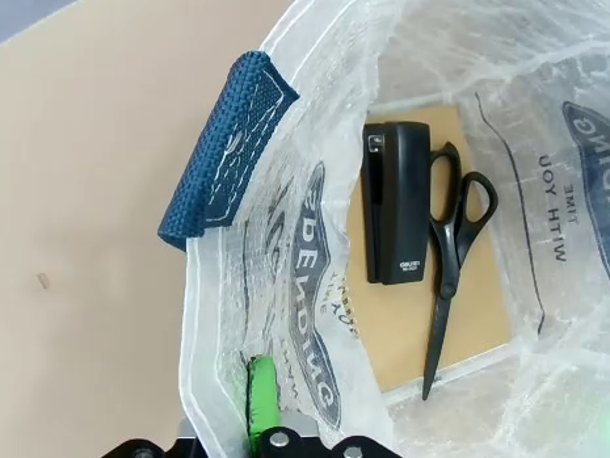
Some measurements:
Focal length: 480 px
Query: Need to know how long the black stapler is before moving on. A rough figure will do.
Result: Roughly 108 mm.
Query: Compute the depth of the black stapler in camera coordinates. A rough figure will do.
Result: Roughly 301 mm.
